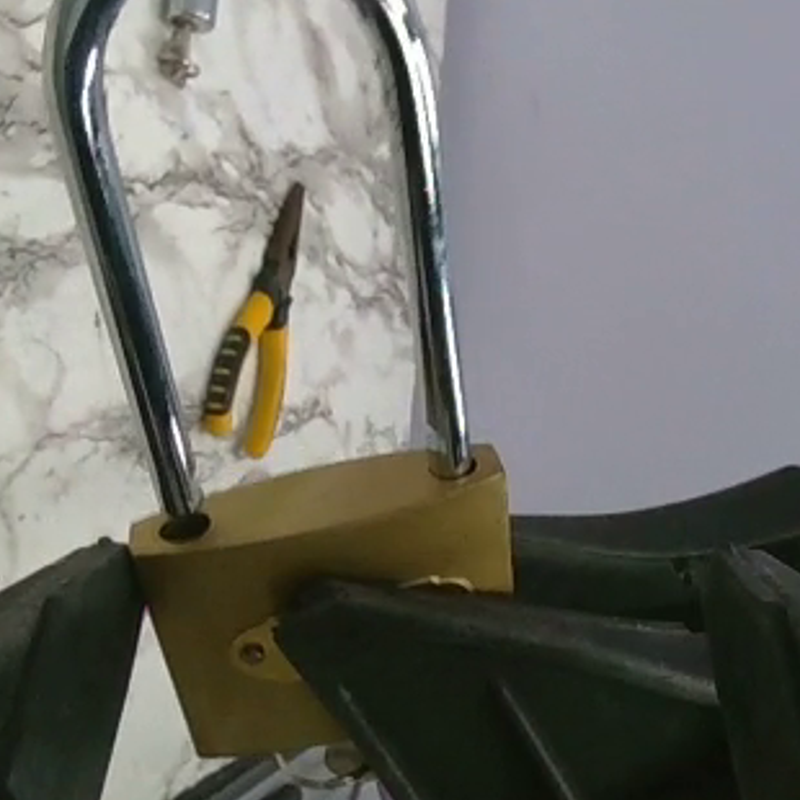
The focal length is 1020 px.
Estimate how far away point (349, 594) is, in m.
0.146
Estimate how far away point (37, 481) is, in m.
0.415
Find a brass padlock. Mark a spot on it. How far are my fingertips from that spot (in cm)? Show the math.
Where the fingertips would meet: at (422, 572), depth ≈ 14.9 cm
Brass padlock: at (403, 520), depth ≈ 14.9 cm
Forward = object depth - fingertip depth = 14.9 - 14.9 = 0.0 cm
Right of the fingertips ≈ -0.3 cm
Down from the fingertips ≈ -0.8 cm
Total distance = √(forward² + right² + down²) = √(0.0² + (-0.3)² + (-0.8)²) = 0.9 cm
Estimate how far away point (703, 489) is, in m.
0.780
